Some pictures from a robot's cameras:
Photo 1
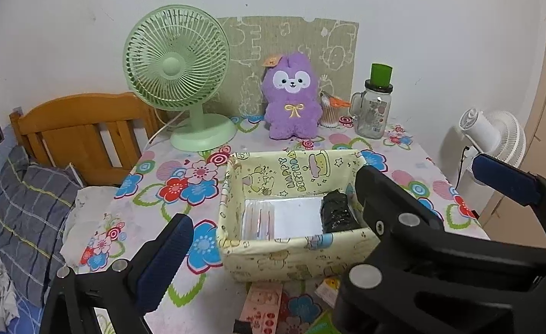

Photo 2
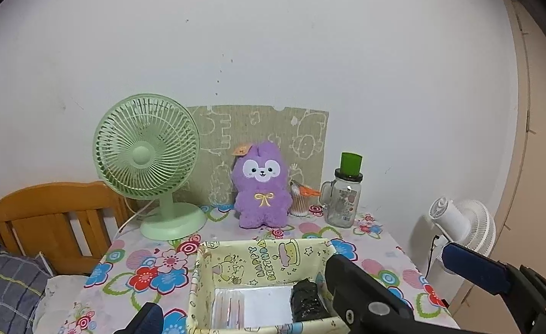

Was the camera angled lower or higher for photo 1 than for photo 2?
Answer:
Lower
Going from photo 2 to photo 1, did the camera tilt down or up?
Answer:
Down
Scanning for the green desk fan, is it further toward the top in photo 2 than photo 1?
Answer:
No
